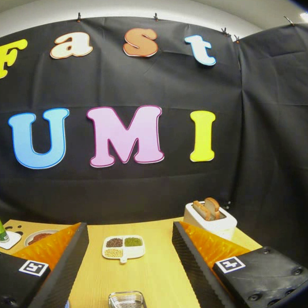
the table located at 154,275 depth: 38.6 cm.
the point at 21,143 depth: 60.8 cm.
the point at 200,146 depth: 79.6 cm.
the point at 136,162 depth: 73.8 cm.
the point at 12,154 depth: 60.7 cm.
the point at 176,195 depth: 81.1 cm.
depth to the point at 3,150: 59.0 cm.
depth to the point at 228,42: 72.3 cm.
